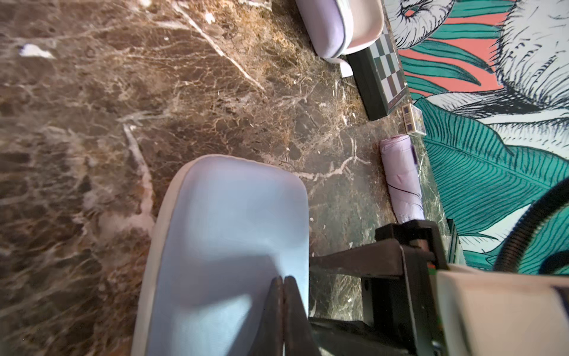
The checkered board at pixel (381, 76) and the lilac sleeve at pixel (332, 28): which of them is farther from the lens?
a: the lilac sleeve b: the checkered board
b: the checkered board
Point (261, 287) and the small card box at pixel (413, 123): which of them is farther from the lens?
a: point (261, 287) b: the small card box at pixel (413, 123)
b: the small card box at pixel (413, 123)
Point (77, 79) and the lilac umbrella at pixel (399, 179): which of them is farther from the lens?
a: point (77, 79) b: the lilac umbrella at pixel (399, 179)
b: the lilac umbrella at pixel (399, 179)
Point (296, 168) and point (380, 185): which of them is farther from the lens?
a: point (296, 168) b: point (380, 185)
b: point (380, 185)
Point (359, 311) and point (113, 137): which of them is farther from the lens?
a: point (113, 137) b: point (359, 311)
b: point (359, 311)
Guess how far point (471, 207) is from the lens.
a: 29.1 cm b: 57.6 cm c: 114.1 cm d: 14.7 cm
b: 57.6 cm
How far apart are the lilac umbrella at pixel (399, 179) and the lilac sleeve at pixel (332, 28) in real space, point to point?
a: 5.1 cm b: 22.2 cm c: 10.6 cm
b: 22.2 cm
